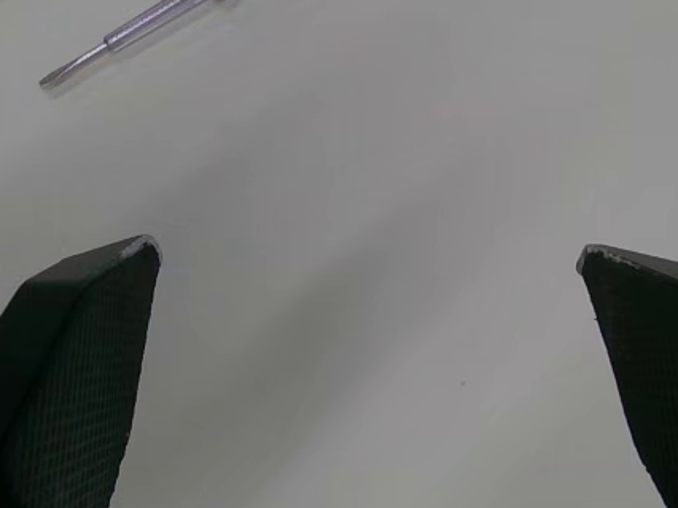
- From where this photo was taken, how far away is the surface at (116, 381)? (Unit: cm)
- Approx. 8.2 centimeters
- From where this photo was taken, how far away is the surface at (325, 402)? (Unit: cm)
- Approx. 18.6 centimeters
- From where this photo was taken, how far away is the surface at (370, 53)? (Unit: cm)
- Approx. 21.3 centimeters
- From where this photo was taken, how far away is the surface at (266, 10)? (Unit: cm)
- Approx. 20.8 centimeters
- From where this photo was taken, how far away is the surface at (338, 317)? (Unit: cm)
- Approx. 19.5 centimeters
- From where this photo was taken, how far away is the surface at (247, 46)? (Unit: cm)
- Approx. 20.5 centimeters
